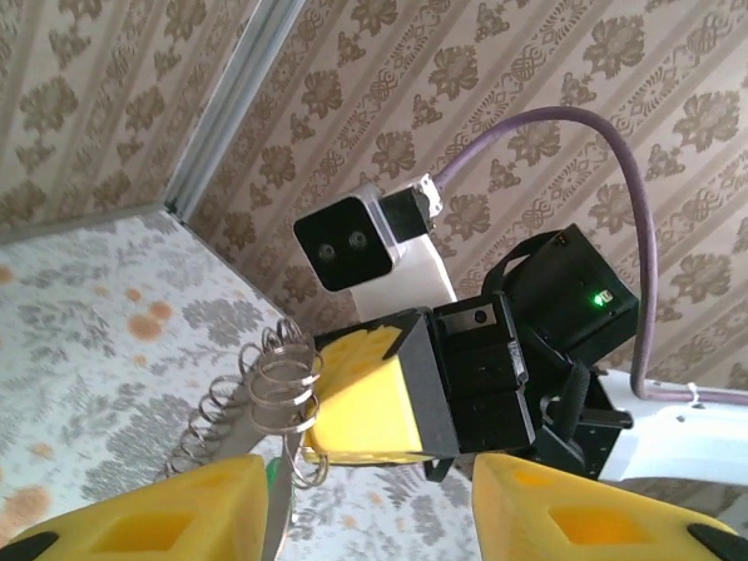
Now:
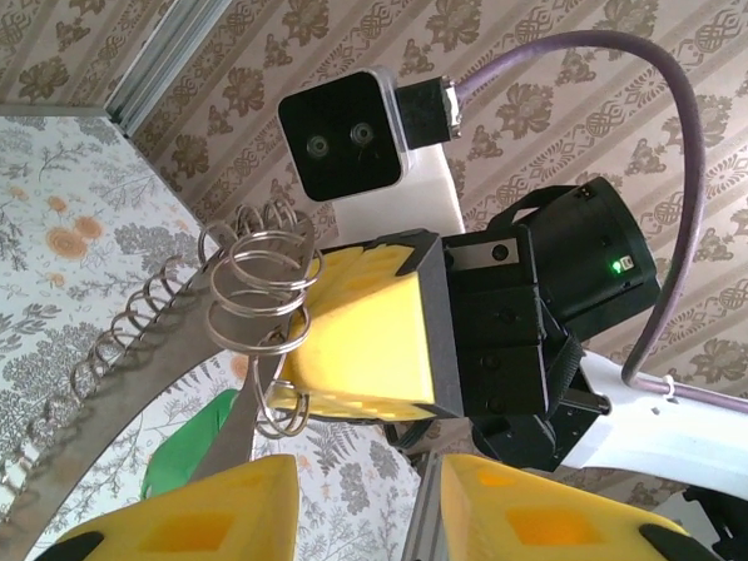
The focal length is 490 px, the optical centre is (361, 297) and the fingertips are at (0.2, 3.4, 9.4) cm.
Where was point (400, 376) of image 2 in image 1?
[392, 434]
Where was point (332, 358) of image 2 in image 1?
[340, 428]
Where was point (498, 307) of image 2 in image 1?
[482, 362]
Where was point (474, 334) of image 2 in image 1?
[466, 386]
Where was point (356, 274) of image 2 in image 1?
[358, 357]
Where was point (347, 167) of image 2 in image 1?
[351, 264]
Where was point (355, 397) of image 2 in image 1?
[362, 453]
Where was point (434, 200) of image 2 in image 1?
[426, 278]
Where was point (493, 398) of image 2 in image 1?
[487, 437]
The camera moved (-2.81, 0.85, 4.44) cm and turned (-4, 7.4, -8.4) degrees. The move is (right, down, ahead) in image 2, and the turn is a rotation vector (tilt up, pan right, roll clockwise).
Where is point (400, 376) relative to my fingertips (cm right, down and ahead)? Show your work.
Match in image 1: (392, 434)
Lens distortion: small
Without the rotation = (392, 434) rotated by (4, -7.4, 8.4) degrees = (311, 397)
Shift in x = 311 - 400 = -89 px
Pixels from centre = 311 - 361 = -50 px
Depth = (focal length * move right - pixels from centre * move ahead) / shift = (490 * (-2.81) - (-50) * 4.44) / (-89) = (-1376.9 - (-222)) / (-89) = -1154.9 / (-89) = 13.0 cm
Right of the camera = (x - centre x) * depth / focal length = (400 - 361) * 13.0 / 490 = 1.0 cm
Down from the camera = (y - centre y) * depth / focal length = (376 - 297) * 13.0 / 490 = 2.1 cm
From the fingertips = (right, down, depth) - fingertips = (1.0, 2.1, 13.0) - (0.2, 3.4, 9.4) = (0.8, -1.3, 3.6) cm
Is that point where the fingertips would close? no
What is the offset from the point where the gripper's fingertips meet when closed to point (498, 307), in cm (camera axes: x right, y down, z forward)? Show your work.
Match in image 1: (482, 362)
Lens distortion: small
Without the rotation = (482, 362) rotated by (4, -7.4, 8.4) degrees = (408, 338)
Shift in x = 408 - 498 = -90 px
Pixels from centre = 408 - 361 = 47 px
Depth = (focal length * move right - pixels from centre * move ahead) / shift = (490 * (-2.81) - 47 * 4.44) / (-90) = (-1376.9 - 208.68) / (-90) = -1585.58 / (-90) = 17.6 cm
Right of the camera = (x - centre x) * depth / focal length = (498 - 361) * 17.6 / 490 = 4.9 cm
Down from the camera = (y - centre y) * depth / focal length = (307 - 297) * 17.6 / 490 = 0.4 cm
From the fingertips = (right, down, depth) - fingertips = (4.9, 0.4, 17.6) - (0.2, 3.4, 9.4) = (4.7, -3.0, 8.2) cm
Is that point where the fingertips would close? no
